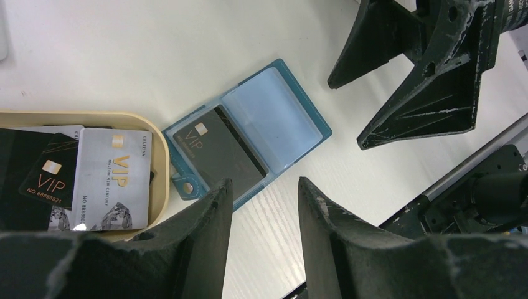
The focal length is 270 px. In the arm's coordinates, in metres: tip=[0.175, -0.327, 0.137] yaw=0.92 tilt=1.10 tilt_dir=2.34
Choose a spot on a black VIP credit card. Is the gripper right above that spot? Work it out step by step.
Black VIP credit card: pixel (216, 149)
Going straight down, the gripper lands at: (230, 193)
Offset right in the picture ~ -0.015 m
Offset up in the picture ~ 0.041 m
Picture right, in the arm's axes = (cos(yaw), sin(yaw)) = (cos(0.92), sin(0.92)) = (0.606, 0.796)
Picture up, in the arm's axes = (-sin(yaw), cos(yaw)) = (-0.796, 0.606)
Move = offset right * picture right + offset up * picture up = -0.015 * (0.606, 0.796) + 0.041 * (-0.796, 0.606) = (-0.042, 0.013) m
New position = tip + move = (0.175, -0.327) + (-0.042, 0.013) = (0.133, -0.314) m
Distance to move = sqrt((-0.042)**2 + 0.013**2) = 0.044 m
Lined up (within 0.02 m)? 0.044 >= 0.02, so no
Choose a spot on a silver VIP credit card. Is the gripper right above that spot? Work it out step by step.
Silver VIP credit card: pixel (113, 177)
Going straight down, the gripper lands at: (230, 193)
Offset right in the picture ~ -0.102 m
Offset up in the picture ~ 0.012 m
Picture right, in the arm's axes = (cos(yaw), sin(yaw)) = (cos(0.92), sin(0.92)) = (0.606, 0.796)
Picture up, in the arm's axes = (-sin(yaw), cos(yaw)) = (-0.796, 0.606)
Move = offset right * picture right + offset up * picture up = -0.102 * (0.606, 0.796) + 0.012 * (-0.796, 0.606) = (-0.071, -0.074) m
New position = tip + move = (0.175, -0.327) + (-0.071, -0.074) = (0.104, -0.401) m
Distance to move = sqrt((-0.071)**2 + (-0.074)**2) = 0.103 m
Lined up (within 0.02 m)? 0.103 >= 0.02, so no
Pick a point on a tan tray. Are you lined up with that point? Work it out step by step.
Tan tray: pixel (14, 118)
Going straight down, the gripper lands at: (230, 193)
Offset right in the picture ~ -0.174 m
Offset up in the picture ~ 0.057 m
Picture right, in the arm's axes = (cos(yaw), sin(yaw)) = (cos(0.92), sin(0.92)) = (0.606, 0.796)
Picture up, in the arm's axes = (-sin(yaw), cos(yaw)) = (-0.796, 0.606)
Move = offset right * picture right + offset up * picture up = -0.174 * (0.606, 0.796) + 0.057 * (-0.796, 0.606) = (-0.151, -0.104) m
New position = tip + move = (0.175, -0.327) + (-0.151, -0.104) = (0.024, -0.431) m
Distance to move = sqrt((-0.151)**2 + (-0.104)**2) = 0.183 m
Lined up (within 0.02 m)? 0.183 >= 0.02, so no
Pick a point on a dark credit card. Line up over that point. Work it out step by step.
Dark credit card: pixel (24, 212)
Going straight down, the gripper lands at: (230, 193)
Offset right in the picture ~ -0.162 m
Offset up in the picture ~ -0.015 m
Picture right, in the arm's axes = (cos(yaw), sin(yaw)) = (cos(0.92), sin(0.92)) = (0.606, 0.796)
Picture up, in the arm's axes = (-sin(yaw), cos(yaw)) = (-0.796, 0.606)
Move = offset right * picture right + offset up * picture up = -0.162 * (0.606, 0.796) + (-0.015) * (-0.796, 0.606) = (-0.086, -0.138) m
New position = tip + move = (0.175, -0.327) + (-0.086, -0.138) = (0.089, -0.465) m
Distance to move = sqrt((-0.086)**2 + (-0.138)**2) = 0.163 m
Lined up before the move (within 0.02 m)? 0.163 >= 0.02, so no
